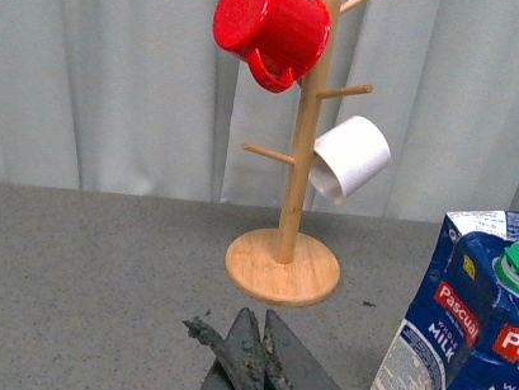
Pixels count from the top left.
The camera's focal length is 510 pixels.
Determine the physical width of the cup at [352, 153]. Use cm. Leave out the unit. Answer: 6.3
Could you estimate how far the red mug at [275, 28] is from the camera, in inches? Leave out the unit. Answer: 15.2
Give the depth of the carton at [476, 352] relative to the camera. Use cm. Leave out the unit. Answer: 29.0
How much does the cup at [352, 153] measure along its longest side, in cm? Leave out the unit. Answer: 9.3
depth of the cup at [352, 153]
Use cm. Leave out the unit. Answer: 49.8
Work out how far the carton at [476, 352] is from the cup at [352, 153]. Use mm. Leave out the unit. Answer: 255
